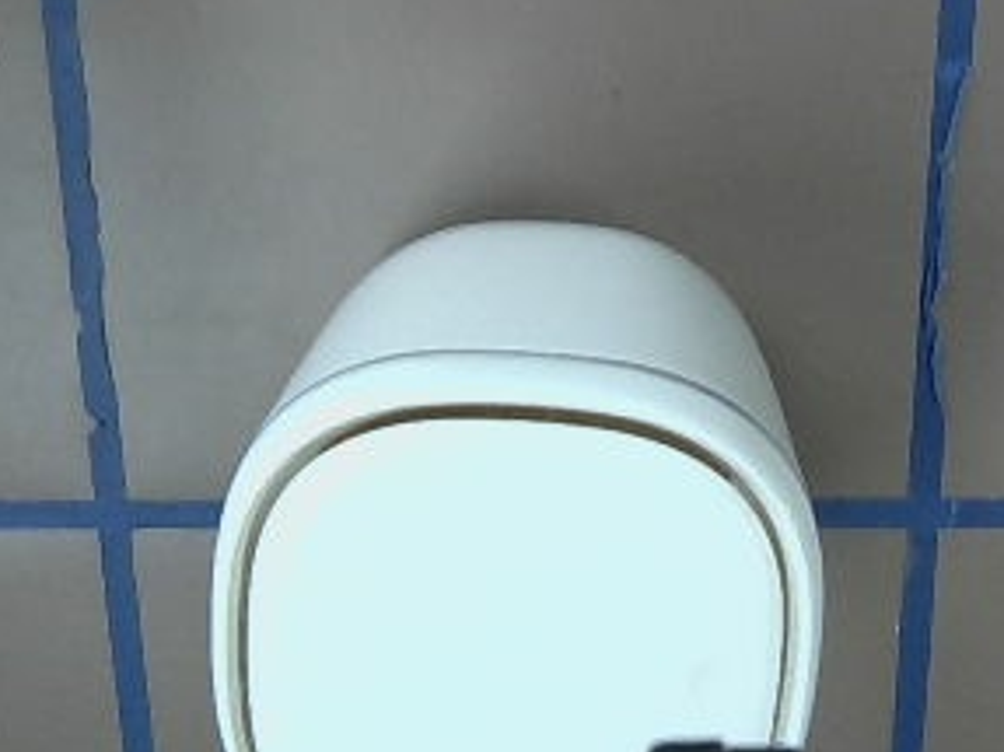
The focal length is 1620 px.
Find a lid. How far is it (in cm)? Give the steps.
Position in the image: (495, 603)
Opposite edges: (235, 641), (783, 680)
Span in the image = √((783 - 235)² + (680 - 641)²) = 549 px
Physical span ≈ 11.8 cm
Depth = focal length × physical span / span in the image = 1620 × 11.8 / 549 = 34.8 cm
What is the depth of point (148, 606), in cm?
49.8
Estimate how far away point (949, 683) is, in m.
0.503
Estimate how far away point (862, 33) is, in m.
0.440
